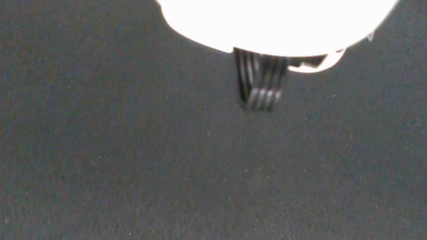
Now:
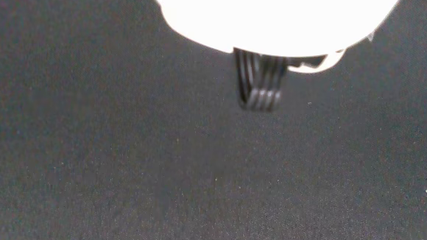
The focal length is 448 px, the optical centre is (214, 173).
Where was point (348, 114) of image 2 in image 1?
[370, 106]
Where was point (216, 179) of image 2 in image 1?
[245, 169]
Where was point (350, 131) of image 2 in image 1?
[372, 122]
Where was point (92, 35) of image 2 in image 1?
[127, 37]
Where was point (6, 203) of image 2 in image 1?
[46, 196]
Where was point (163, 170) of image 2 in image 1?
[195, 162]
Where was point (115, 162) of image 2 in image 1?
[149, 155]
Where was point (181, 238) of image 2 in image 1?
[212, 227]
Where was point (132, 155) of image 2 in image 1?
[165, 149]
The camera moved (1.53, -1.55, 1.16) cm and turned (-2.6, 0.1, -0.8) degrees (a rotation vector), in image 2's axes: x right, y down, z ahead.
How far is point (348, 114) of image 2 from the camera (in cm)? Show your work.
Match in image 1: (370, 106)
Lens distortion: small
Corrected for the turn = (370, 106) rotated by (2.6, -0.1, 0.8) degrees = (371, 87)
Parallax in y = 87 - 114 = -27 px
Pixels from centre = 87 - 173 = -86 px
Depth = (focal length * move down - pixels from centre * move ahead) / parallax = (448 * (-1.55) - (-86) * 1.16) / (-27) = (-694.4 - (-99.76)) / (-27) = -594.64 / (-27) = 22.0 cm
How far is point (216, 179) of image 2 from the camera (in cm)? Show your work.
Match in image 1: (245, 169)
Lens distortion: small
Corrected for the turn = (245, 169) rotated by (2.6, -0.1, 0.8) degrees = (244, 149)
Parallax in y = 149 - 179 = -30 px
Pixels from centre = 149 - 173 = -24 px
Depth = (focal length * move down - pixels from centre * move ahead) / parallax = (448 * (-1.55) - (-24) * 1.16) / (-30) = (-694.4 - (-27.84)) / (-30) = -666.56 / (-30) = 22.2 cm
